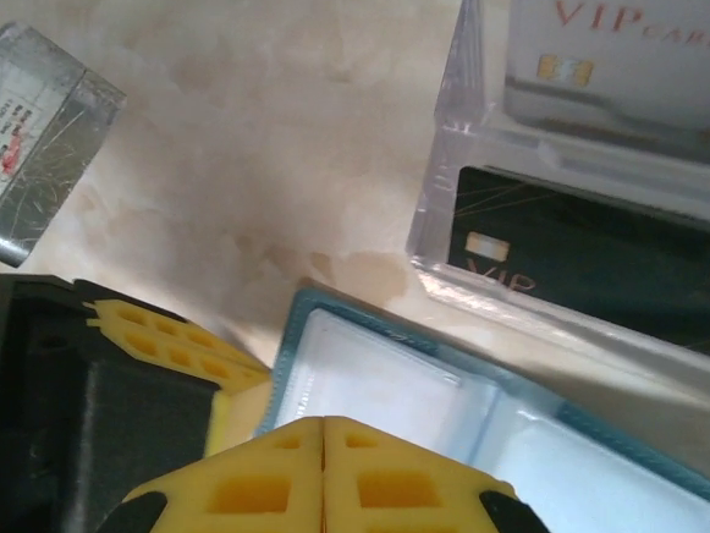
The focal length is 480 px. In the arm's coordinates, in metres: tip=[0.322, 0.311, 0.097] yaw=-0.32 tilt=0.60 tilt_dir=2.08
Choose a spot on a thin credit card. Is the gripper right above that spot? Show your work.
Thin credit card: at (628, 264)
Where the gripper would land: (429, 349)
Gap right in the image ≈ 0.054 m
Gap up in the image ≈ 0.033 m
Image right, in the arm's axes = (cos(yaw), sin(yaw)) = (cos(-0.32), sin(-0.32)) = (0.949, -0.315)
Image up, in the arm's axes = (-sin(yaw), cos(yaw)) = (0.315, 0.949)
Move = gap right · image right + gap up · image up = 0.054 · (0.949, -0.315) + 0.033 · (0.315, 0.949) = (0.062, 0.014) m
New position = tip + move = (0.322, 0.311) + (0.062, 0.014) = (0.384, 0.325) m
Distance to move = √(0.062² + 0.014²) = 0.064 m
Lined up (within 0.02 m)? 0.064 ≥ 0.02, so no
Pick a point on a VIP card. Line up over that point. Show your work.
VIP card: at (611, 44)
Where the gripper would land: (429, 349)
Gap right in the image ≈ 0.049 m
Gap up in the image ≈ 0.078 m
Image right, in the arm's axes = (cos(yaw), sin(yaw)) = (cos(-0.32), sin(-0.32)) = (0.949, -0.315)
Image up, in the arm's axes = (-sin(yaw), cos(yaw)) = (0.315, 0.949)
Move = gap right · image right + gap up · image up = 0.049 · (0.949, -0.315) + 0.078 · (0.315, 0.949) = (0.071, 0.059) m
New position = tip + move = (0.322, 0.311) + (0.071, 0.059) = (0.393, 0.370) m
Distance to move = √(0.071² + 0.059²) = 0.092 m
Lined up to begin with (within 0.02 m)? 0.092 ≥ 0.02, so no
